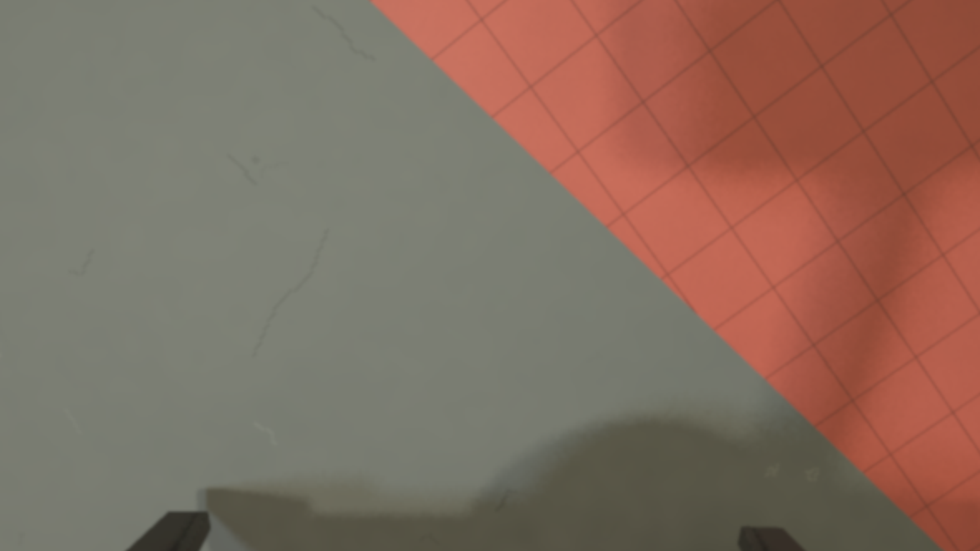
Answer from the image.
Input: How far from the tips of my gripper is point (78, 12) (mm)?
Output: 126 millimetres
Input: How far must the end effector move forward until its tips are level with point (510, 204) (mm)?
Output: 22 millimetres
Input: What is the fingertip distance to point (349, 14) (mm)?
Output: 104 millimetres
Input: How far does point (510, 204) sit to either side of the jaws (mm)?
Output: 7 millimetres right
